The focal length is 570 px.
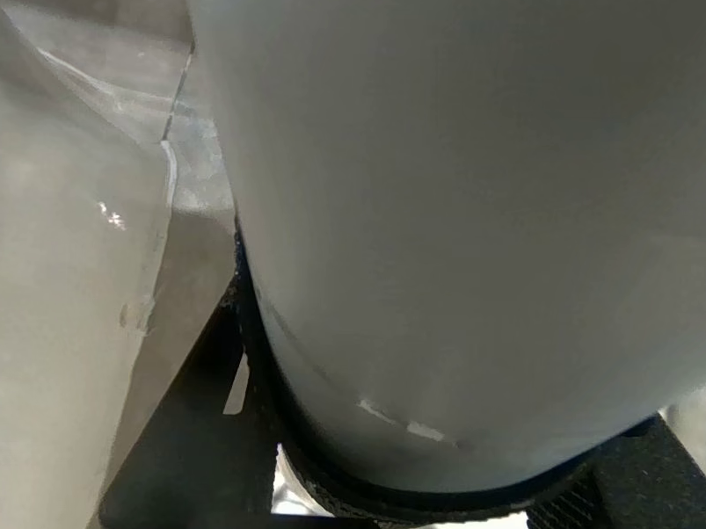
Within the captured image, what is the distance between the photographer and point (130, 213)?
0.421m

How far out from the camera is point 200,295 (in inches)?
16.64

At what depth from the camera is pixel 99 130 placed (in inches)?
16.99

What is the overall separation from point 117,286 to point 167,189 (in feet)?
0.271

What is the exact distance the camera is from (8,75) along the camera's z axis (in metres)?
0.424

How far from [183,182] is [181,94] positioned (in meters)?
0.073

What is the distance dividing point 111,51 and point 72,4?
0.049 metres

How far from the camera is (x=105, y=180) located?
42.3 centimetres

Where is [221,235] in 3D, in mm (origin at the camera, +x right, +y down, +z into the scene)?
(-102, -23, 435)

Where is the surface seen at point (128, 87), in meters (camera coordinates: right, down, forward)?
(-0.178, -0.140, 0.445)

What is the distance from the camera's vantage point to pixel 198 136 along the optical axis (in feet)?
1.465

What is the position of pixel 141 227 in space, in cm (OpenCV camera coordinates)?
(-15.9, -2.8, 42.2)

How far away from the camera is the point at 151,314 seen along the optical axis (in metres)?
0.414

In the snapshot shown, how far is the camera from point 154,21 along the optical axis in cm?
46.0

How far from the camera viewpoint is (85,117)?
431 millimetres
